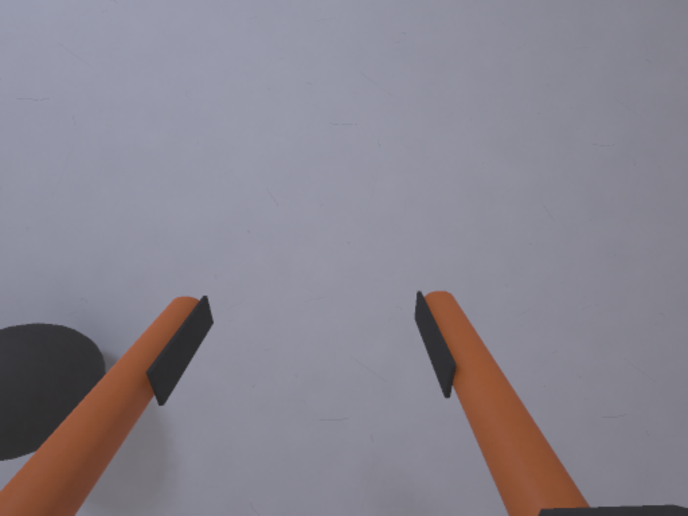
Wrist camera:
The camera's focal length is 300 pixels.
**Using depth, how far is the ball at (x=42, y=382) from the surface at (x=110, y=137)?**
approximately 0.157m

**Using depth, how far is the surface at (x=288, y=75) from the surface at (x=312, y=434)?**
approximately 0.257m

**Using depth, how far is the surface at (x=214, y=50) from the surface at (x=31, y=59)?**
approximately 0.121m

